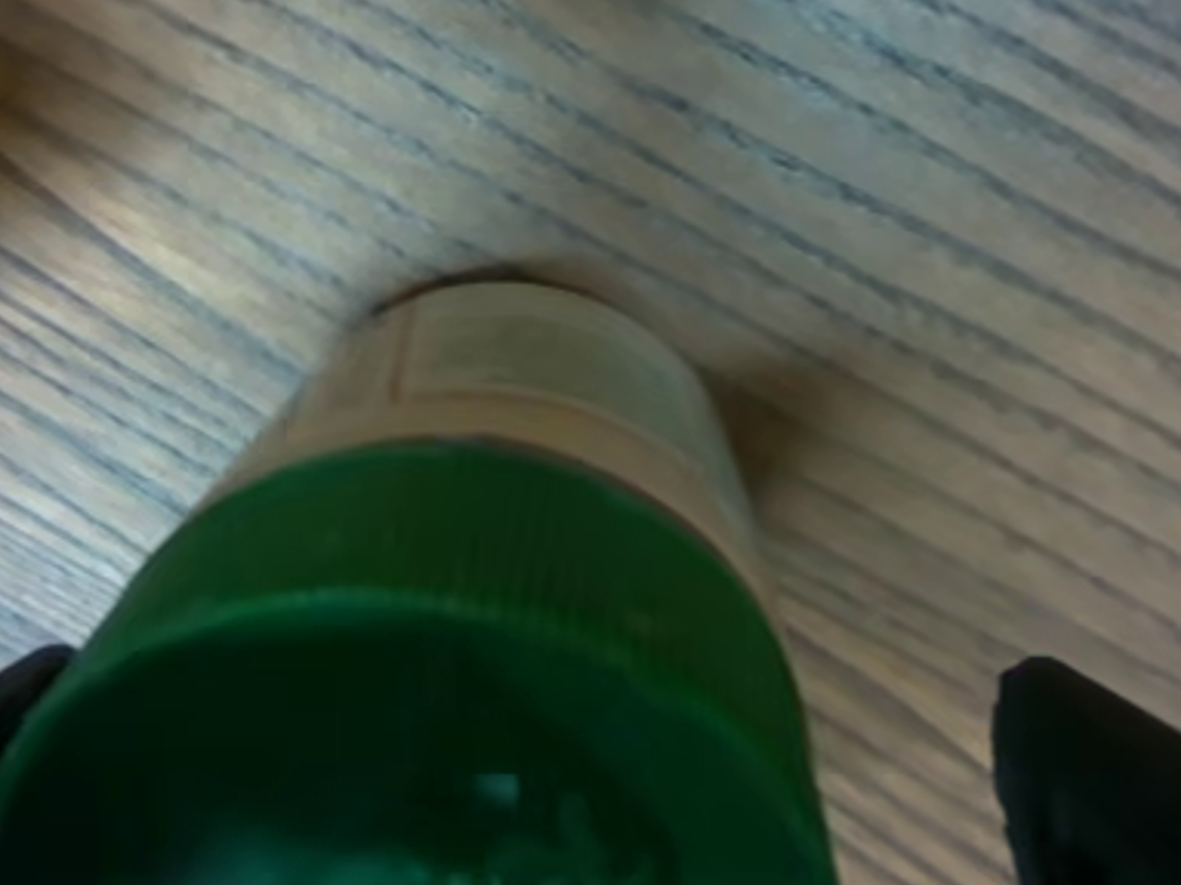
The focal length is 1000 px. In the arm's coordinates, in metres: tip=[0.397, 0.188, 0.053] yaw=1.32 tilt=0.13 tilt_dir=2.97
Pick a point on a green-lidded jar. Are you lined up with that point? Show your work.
Green-lidded jar: at (430, 683)
Going straight down, the gripper lands at: (579, 456)
Gap right in the picture: about -0.009 m
Gap up in the picture: about 0.023 m (as if seen from straight overhead; perspective puts the point's pixel below the landing spot)
Picture right, in the arm's axes = (cos(yaw), sin(yaw)) = (cos(1.32), sin(1.32)) = (0.248, 0.969)
Picture up, in the arm's axes = (-sin(yaw), cos(yaw)) = (-0.969, 0.248)
Move = gap right * picture right + gap up * picture up = -0.009 * (0.248, 0.969) + 0.023 * (-0.969, 0.248) = (-0.025, -0.003) m
Goal = tip + move = (0.397, 0.188) + (-0.025, -0.003) = (0.372, 0.185) m
Length of the move = sqrt((-0.025)^2 + (-0.003)^2) = 0.025 m
Lined up (within 0.02 m)? 0.025 >= 0.02, so no
